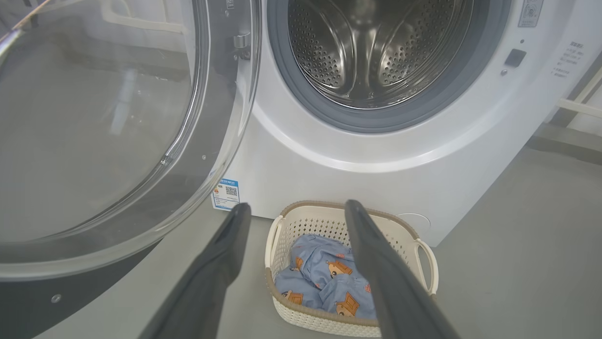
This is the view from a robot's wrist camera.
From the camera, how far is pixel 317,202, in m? about 0.49 m
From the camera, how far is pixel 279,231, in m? about 0.44 m
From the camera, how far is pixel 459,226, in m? about 0.66 m
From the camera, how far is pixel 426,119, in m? about 0.39 m
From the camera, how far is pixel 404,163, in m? about 0.44 m
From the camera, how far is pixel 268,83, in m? about 0.38 m
